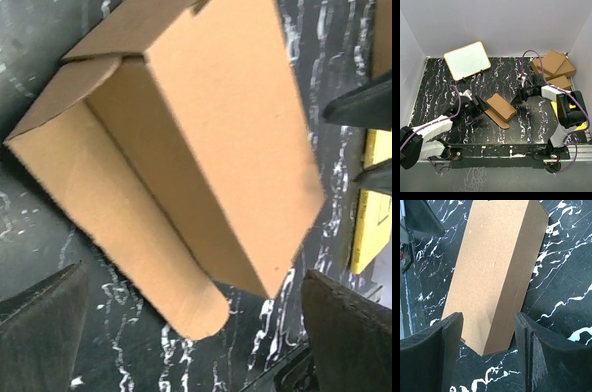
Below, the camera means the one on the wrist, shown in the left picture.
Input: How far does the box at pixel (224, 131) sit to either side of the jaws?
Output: Right: 0.5 inches
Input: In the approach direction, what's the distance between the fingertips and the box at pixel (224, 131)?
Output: Around 2.9 inches
